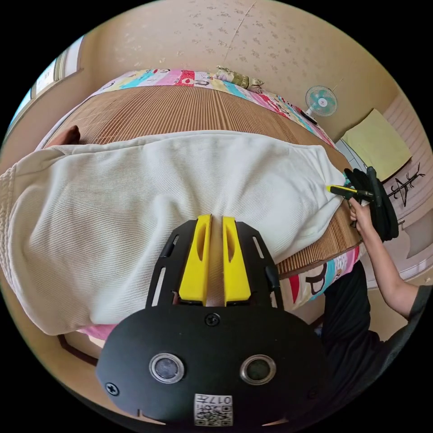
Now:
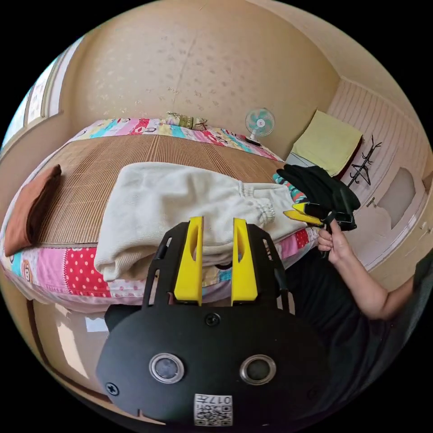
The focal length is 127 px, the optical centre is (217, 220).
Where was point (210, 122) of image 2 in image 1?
[266, 85]
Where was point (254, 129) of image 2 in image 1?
[313, 106]
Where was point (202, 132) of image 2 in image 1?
[260, 96]
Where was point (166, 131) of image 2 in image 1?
[220, 86]
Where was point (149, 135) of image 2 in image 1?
[202, 88]
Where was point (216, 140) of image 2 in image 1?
[279, 110]
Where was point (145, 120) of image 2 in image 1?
[190, 72]
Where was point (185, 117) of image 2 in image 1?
[239, 75]
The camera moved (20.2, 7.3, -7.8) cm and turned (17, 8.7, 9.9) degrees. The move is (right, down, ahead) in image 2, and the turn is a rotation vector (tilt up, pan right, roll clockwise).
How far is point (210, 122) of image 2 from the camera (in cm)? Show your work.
Match in image 1: (266, 85)
Lens distortion: too large to triangulate
Depth by eye ≈ 126.2 cm
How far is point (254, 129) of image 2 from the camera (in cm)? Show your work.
Match in image 1: (313, 106)
Lens distortion: too large to triangulate
Depth by eye ≈ 126.6 cm
